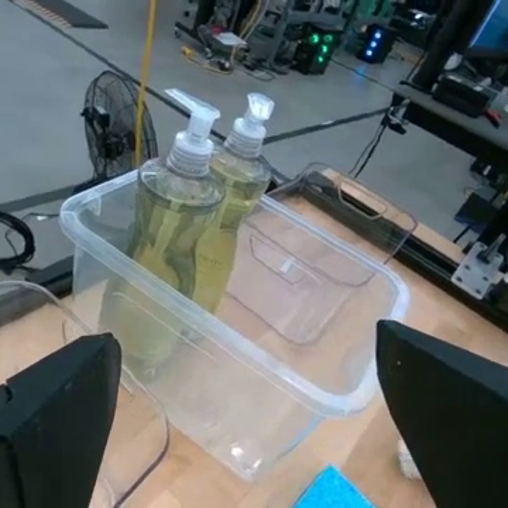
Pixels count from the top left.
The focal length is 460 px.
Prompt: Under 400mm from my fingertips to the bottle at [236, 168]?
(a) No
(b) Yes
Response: (b)

